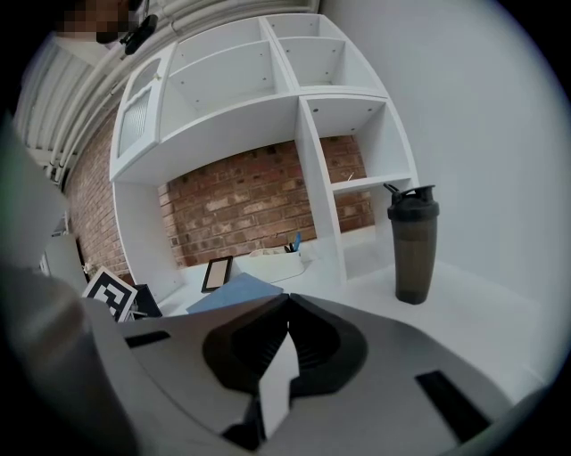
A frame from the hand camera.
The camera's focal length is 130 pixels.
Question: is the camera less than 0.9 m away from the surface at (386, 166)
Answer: yes

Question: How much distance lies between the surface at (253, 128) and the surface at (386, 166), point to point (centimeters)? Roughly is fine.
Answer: 45

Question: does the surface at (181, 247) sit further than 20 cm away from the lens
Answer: yes

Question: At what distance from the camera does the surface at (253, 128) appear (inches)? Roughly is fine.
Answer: 14

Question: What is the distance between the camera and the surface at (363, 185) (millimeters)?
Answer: 306

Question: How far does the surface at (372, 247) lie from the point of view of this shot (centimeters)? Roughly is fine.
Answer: 47

